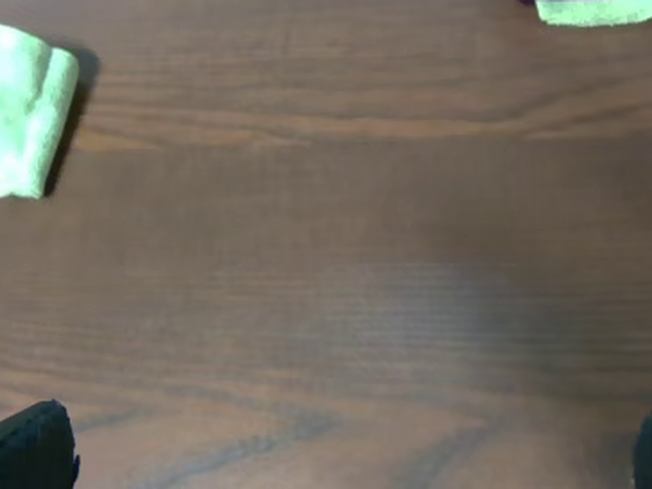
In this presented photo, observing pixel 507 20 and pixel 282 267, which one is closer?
pixel 282 267

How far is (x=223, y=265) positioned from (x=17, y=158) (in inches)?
6.60

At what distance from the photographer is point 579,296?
0.312 meters

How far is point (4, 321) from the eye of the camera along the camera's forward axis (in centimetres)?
36.7

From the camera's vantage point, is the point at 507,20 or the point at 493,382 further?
the point at 507,20

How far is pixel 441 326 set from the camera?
0.318 m

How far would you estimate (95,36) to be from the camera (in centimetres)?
47.4

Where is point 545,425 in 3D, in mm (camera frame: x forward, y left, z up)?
(286, -110, -90)

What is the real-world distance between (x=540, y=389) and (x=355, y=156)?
0.180 metres

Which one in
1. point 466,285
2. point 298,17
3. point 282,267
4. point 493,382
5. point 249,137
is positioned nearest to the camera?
point 493,382

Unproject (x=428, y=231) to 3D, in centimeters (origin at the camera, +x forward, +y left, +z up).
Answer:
(34.5, -6.2, 0.7)

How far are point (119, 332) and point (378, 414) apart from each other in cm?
16.2

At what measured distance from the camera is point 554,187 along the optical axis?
34.4 centimetres

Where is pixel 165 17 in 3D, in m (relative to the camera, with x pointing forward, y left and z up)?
(0.471, 0.129, 0.184)

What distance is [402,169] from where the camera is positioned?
1.206 feet

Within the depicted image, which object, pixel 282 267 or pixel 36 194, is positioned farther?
pixel 36 194

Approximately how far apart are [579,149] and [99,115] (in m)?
0.335

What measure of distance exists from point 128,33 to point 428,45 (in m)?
0.241

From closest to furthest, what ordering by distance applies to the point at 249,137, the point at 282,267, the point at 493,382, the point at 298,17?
the point at 493,382, the point at 282,267, the point at 249,137, the point at 298,17

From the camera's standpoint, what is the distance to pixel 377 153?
376mm

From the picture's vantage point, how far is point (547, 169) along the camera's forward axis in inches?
13.79

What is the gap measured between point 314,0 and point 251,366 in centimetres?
28.9

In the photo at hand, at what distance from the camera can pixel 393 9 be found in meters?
0.433
